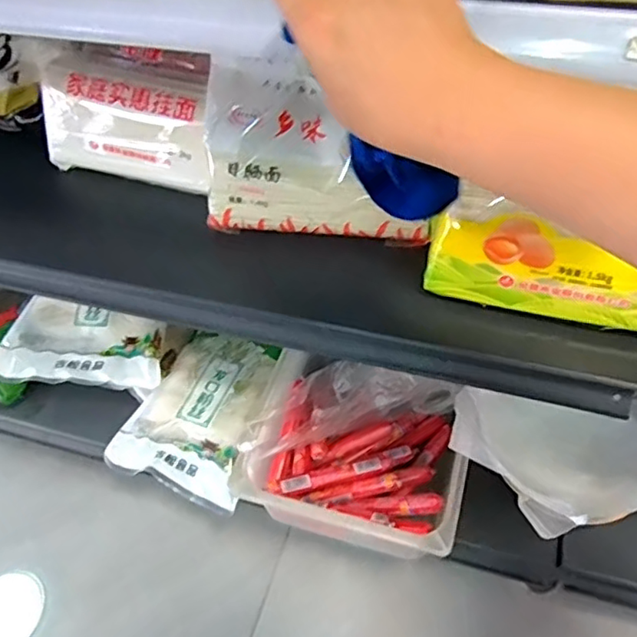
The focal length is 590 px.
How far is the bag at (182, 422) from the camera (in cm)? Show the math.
Edge pixels: (241, 338), (193, 502)
Actual size ≈ 22.8 cm
Size in pixels = √((241 - 193)² + (502 - 338)²) = 171 px
Distance from the camera = focal length · actual size / size in pixels = 590 · 22.8 / 171 = 78.7 cm
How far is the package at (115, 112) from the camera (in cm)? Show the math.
Edge pixels: (44, 121), (203, 121)
Actual size ≈ 18.9 cm
Size in pixels = 203 - 44 = 159 px
Distance from the camera = focal length · actual size / size in pixels = 590 · 18.9 / 159 = 70.1 cm
